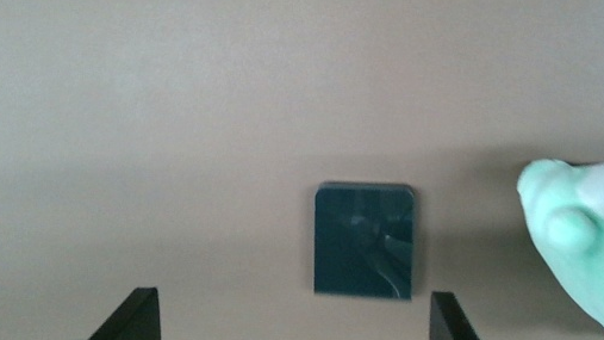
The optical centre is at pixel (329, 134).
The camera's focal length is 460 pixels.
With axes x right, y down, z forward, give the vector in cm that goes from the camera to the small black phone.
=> 2.5, 7.8, 34.2
